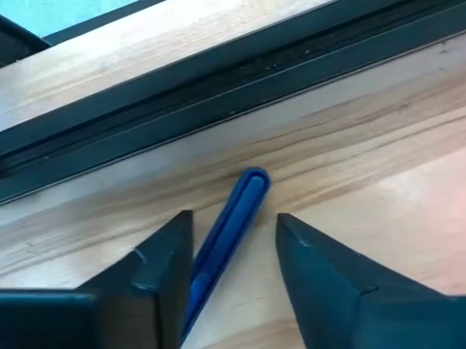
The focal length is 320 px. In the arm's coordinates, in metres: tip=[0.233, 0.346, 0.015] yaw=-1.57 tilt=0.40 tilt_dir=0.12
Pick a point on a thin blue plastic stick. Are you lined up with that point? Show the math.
Thin blue plastic stick: pixel (229, 228)
Spot straight below the gripper: (235, 231)
Offset right in the picture: about -0.002 m
Offset up in the picture: about 0.002 m
Picture right, in the arm's axes = (cos(yaw), sin(yaw)) = (cos(-1.57), sin(-1.57)) = (0.001, -1.000)
Picture up, in the arm's axes = (-sin(yaw), cos(yaw)) = (1.000, 0.001)
Move = offset right * picture right + offset up * picture up = -0.002 * (0.001, -1.000) + 0.002 * (1.000, 0.001) = (0.002, 0.002) m
Target = tip + move = (0.233, 0.346) + (0.002, 0.002) = (0.235, 0.348) m
Length of the move = sqrt(0.002^2 + 0.002^2) = 0.003 m
Lined up (within 0.02 m)? 0.003 < 0.02, so yes
